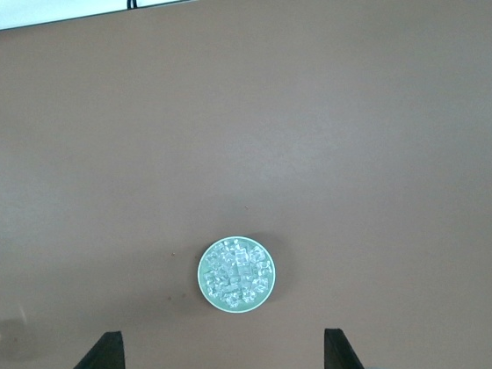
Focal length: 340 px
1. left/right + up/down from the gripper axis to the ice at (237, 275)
left 2 mm / down 103 mm
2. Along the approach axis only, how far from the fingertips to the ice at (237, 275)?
431 mm
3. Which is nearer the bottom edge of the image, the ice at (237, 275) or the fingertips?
the fingertips
